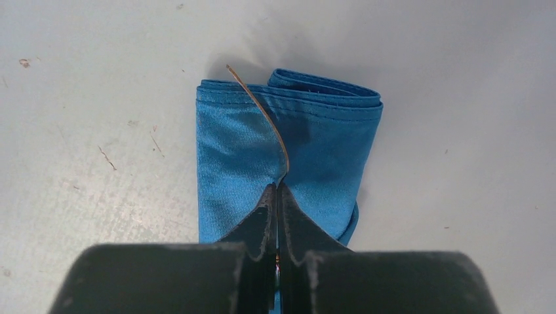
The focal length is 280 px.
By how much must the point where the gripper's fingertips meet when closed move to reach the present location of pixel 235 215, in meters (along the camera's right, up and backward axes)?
(-0.024, -0.017, -0.014)

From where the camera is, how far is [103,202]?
164 mm

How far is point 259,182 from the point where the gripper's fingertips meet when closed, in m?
0.012

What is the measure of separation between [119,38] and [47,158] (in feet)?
0.257

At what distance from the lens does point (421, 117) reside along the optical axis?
0.159 meters

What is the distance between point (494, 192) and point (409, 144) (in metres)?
0.072

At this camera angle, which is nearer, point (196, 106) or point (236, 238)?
point (236, 238)

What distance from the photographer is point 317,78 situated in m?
0.144

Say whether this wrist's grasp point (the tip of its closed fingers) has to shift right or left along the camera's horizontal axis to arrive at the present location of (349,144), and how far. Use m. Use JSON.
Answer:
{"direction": "right", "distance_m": 0.039}

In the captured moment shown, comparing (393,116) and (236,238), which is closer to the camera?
(236,238)

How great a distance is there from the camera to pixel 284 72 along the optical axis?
14.2 cm

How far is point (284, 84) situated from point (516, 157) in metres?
0.152

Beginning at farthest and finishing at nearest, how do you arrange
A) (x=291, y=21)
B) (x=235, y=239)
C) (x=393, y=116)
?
(x=393, y=116), (x=291, y=21), (x=235, y=239)

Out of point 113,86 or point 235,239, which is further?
point 113,86

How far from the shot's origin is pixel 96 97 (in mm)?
142

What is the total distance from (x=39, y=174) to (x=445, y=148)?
0.764ft

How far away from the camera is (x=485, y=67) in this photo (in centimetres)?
15.1

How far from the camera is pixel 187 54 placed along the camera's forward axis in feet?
0.454

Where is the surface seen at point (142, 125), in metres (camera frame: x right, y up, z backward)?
(-0.073, 0.017, -0.149)

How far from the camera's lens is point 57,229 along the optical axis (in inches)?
6.64

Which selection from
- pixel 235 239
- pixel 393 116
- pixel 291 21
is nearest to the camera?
pixel 235 239

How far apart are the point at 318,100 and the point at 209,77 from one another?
0.056 m

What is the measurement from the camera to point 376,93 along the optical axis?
14.6cm

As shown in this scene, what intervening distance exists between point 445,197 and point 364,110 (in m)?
0.088

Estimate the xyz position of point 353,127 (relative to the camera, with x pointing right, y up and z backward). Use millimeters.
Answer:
(38, 16, -147)

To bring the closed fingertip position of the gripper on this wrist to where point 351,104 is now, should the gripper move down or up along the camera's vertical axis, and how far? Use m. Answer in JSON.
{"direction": "up", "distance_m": 0.043}

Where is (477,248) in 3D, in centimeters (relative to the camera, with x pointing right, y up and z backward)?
(13.9, -6.4, -19.7)
